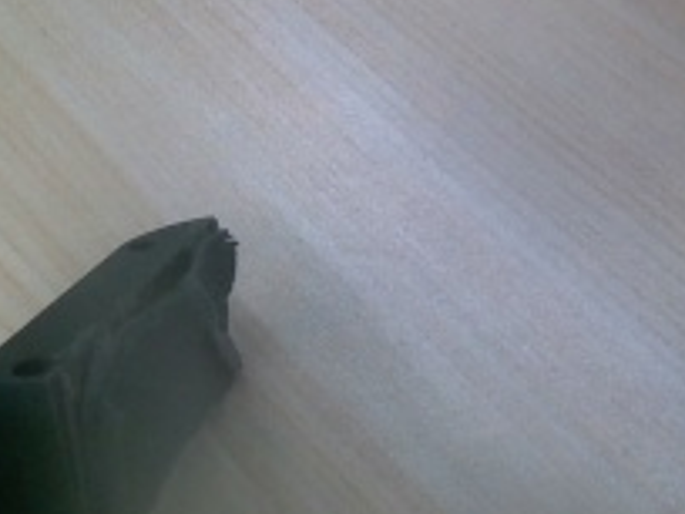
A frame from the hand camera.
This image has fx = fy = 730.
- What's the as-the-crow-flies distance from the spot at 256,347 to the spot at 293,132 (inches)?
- 1.4 in
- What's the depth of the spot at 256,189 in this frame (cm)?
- 11.7 cm
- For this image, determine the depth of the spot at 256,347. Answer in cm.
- 10.7 cm
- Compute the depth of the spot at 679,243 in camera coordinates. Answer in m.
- 0.103 m
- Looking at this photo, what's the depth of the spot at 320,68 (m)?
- 0.124 m
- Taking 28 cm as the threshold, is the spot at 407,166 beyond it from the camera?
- no
